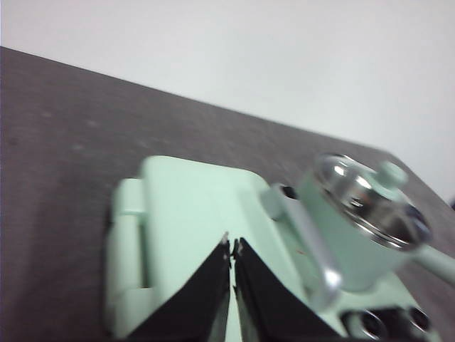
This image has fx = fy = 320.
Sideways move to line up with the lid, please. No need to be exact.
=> 6 inches to the right
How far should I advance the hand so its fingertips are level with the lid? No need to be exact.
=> 9 inches
